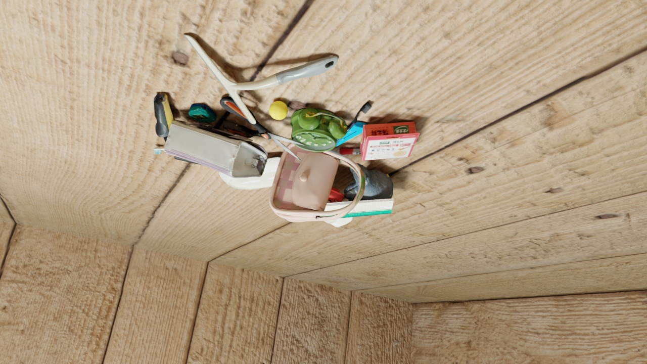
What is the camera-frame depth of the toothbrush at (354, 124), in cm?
102.2
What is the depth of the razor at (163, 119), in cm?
108.3
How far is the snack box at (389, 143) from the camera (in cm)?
102.7
